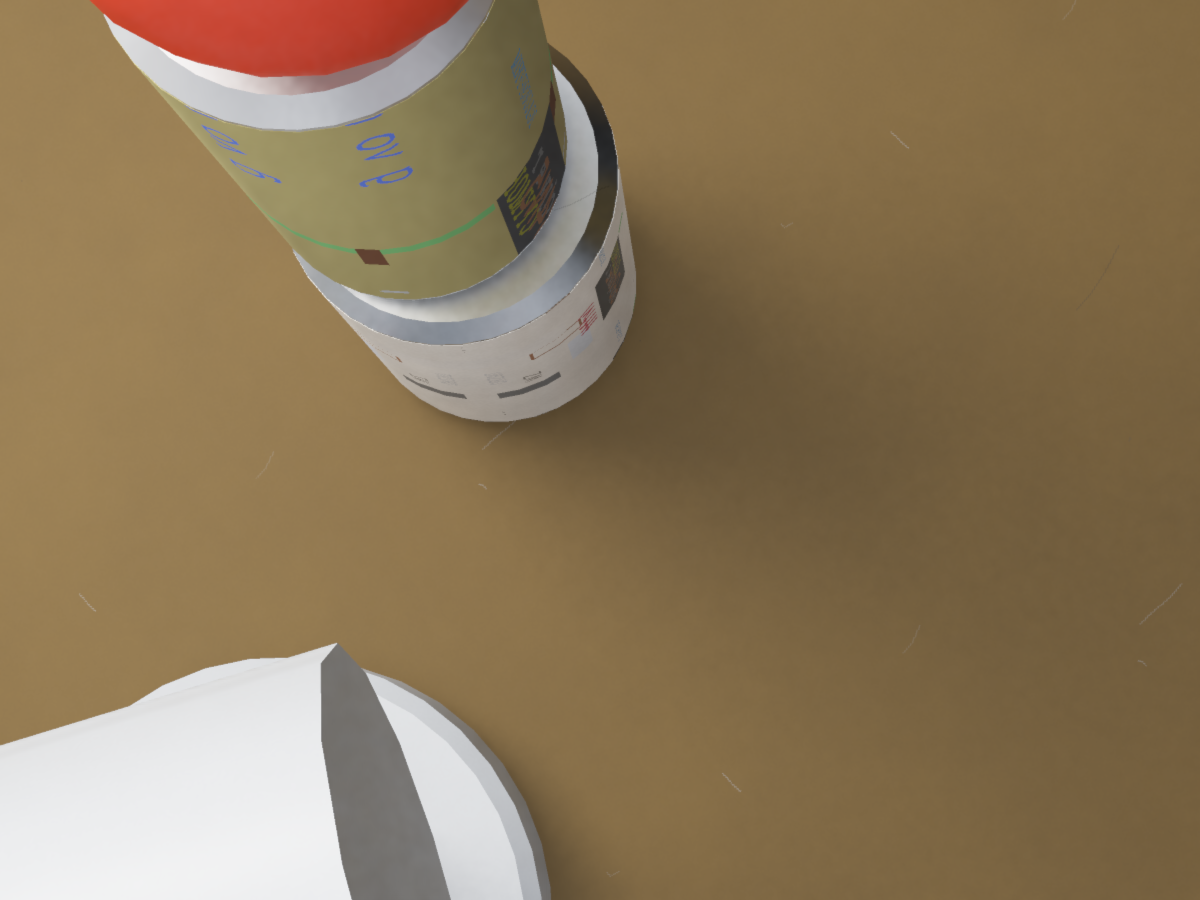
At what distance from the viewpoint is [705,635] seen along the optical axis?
498mm

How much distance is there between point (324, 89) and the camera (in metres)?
0.282

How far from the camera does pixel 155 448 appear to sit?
1.684 feet

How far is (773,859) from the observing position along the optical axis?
0.488 metres

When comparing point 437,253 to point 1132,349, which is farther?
point 1132,349

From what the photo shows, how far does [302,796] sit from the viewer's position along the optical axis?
0.305m

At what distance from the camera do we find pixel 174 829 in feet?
1.005

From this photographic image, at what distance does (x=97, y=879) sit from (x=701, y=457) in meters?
0.237

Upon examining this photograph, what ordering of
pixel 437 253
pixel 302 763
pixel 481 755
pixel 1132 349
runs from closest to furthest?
pixel 302 763, pixel 437 253, pixel 481 755, pixel 1132 349

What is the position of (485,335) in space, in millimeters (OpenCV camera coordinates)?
(-24, -24, 403)

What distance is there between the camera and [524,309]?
1.319 ft

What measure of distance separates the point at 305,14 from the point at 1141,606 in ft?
1.067

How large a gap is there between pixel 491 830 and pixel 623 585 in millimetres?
77

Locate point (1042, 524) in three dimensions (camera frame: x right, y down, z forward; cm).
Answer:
(11.6, 2.0, 49.7)

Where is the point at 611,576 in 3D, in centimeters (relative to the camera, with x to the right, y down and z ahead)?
(0.3, 3.4, 50.1)

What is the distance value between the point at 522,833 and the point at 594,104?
0.177 meters

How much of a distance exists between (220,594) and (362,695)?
155 millimetres

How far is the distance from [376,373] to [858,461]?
13.2 cm

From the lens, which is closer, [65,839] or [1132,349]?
[65,839]

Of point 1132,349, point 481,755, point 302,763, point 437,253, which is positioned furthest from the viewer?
point 1132,349

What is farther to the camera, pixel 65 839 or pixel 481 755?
pixel 481 755

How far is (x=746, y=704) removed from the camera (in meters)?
0.494

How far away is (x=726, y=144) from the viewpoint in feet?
1.696
